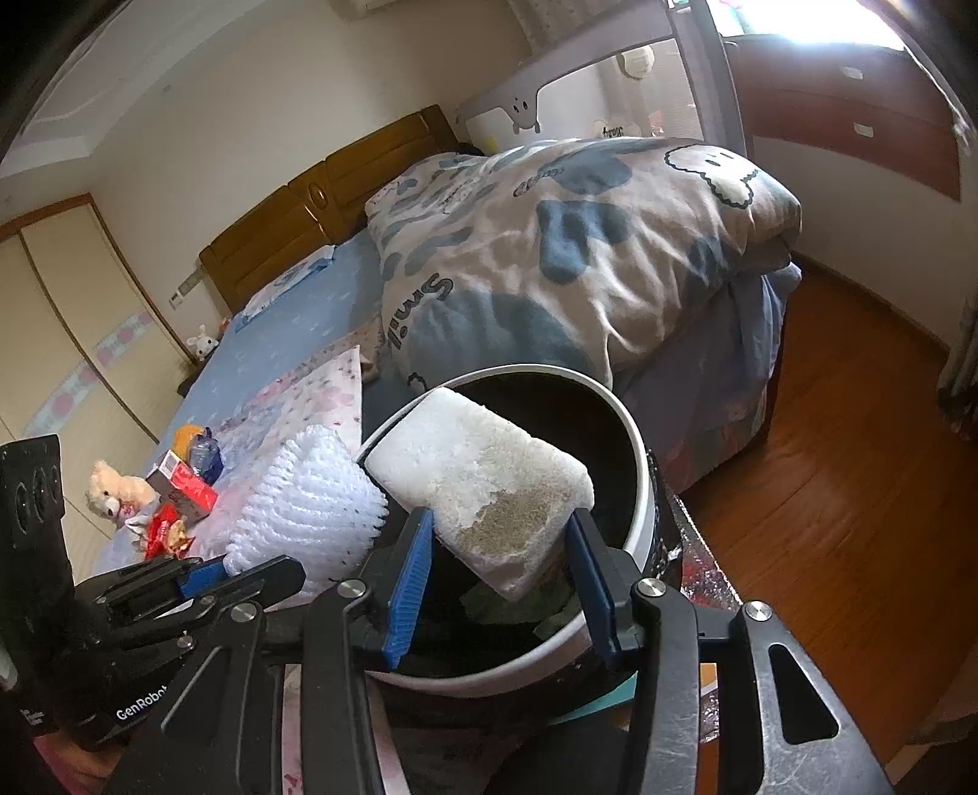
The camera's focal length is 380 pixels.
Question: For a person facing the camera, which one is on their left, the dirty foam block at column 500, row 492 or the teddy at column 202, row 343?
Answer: The dirty foam block.

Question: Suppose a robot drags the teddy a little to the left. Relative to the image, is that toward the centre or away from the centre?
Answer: Away from the centre.

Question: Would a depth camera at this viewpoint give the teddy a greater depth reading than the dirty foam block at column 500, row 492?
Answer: Yes.

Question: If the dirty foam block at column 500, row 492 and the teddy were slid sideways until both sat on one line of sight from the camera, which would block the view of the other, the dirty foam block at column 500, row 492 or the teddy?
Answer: The dirty foam block.

